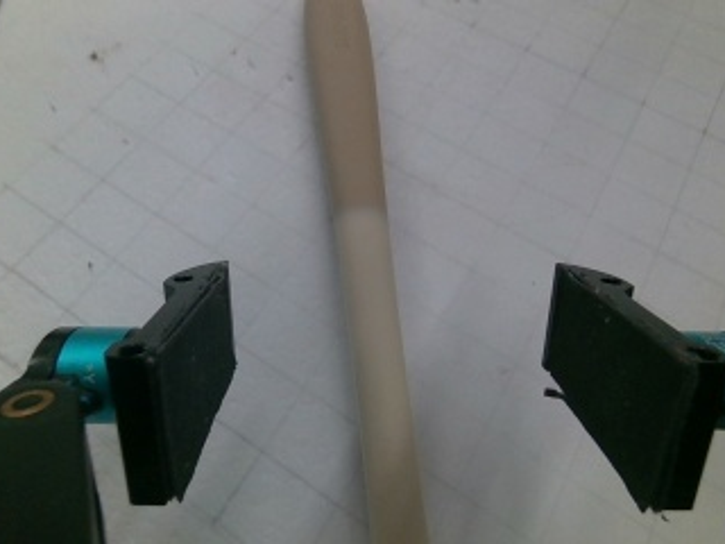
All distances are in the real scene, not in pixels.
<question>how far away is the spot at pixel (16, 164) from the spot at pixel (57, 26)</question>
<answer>6.6 cm</answer>
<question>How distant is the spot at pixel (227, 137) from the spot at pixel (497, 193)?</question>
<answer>9.5 cm</answer>
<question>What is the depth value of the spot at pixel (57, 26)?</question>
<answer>18.7 cm</answer>
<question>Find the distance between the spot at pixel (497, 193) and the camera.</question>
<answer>16.8 cm</answer>
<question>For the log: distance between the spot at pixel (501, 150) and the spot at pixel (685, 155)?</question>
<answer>6.8 cm</answer>
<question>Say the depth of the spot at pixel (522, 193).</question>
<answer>16.9 cm</answer>
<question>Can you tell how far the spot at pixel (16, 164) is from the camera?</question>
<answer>16.0 cm</answer>
